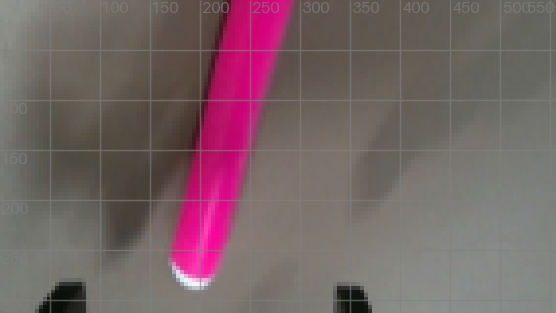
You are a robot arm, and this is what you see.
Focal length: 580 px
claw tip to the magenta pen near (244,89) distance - 6.5 cm
